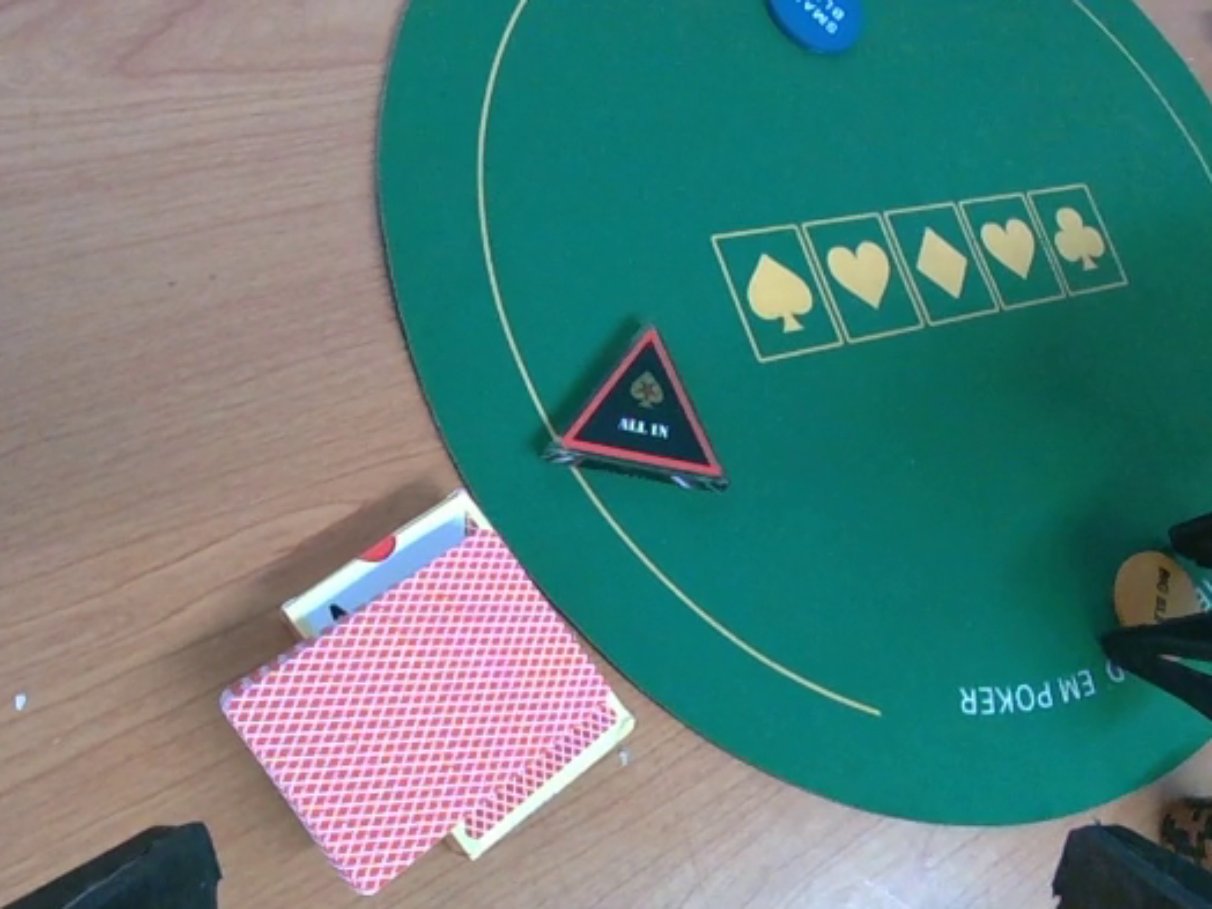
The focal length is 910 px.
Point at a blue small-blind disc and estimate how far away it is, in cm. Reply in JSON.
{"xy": [826, 38], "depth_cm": 40.4}
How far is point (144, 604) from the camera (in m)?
0.262
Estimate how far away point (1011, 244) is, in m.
0.421
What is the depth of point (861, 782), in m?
0.329
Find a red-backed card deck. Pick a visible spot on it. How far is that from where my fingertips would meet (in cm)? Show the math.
Where the fingertips would meet: pixel (636, 883), depth ≈ 9.5 cm
Red-backed card deck: pixel (449, 704), depth ≈ 25.5 cm
Ahead = object depth - fingertip depth = 25.5 - 9.5 = 16.0 cm
Right of the fingertips ≈ -5.1 cm
Down from the fingertips ≈ 0.7 cm
Straight-line distance = √(ahead² + right² + down²) = √(16.0² + (-5.1)² + 0.7²) = 16.8 cm
